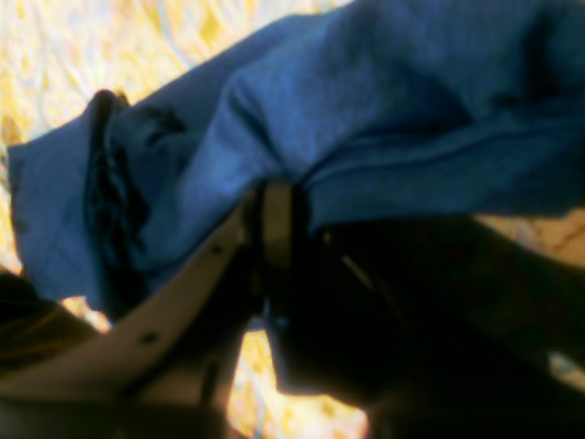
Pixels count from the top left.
The T-shirt located at (394,110) has a depth from the camera of ten centimetres.
The camera sees the point at (517,339) at a depth of thirteen centimetres.
The real-world distance between the point at (26,105) and the T-shirt located at (394,110) is approximately thirty-eight centimetres.
Measured from the camera, the closer of the point at (503,78) and the point at (162,80) is the point at (503,78).
The point at (517,339) and the point at (422,130) sit about nine centimetres from each other.
As far as I can tell, the point at (528,27) is eight centimetres from the camera.
In the comparison between the point at (26,105) and the point at (422,130), the closer to the camera is the point at (422,130).
The point at (498,267) sits twelve centimetres from the camera.
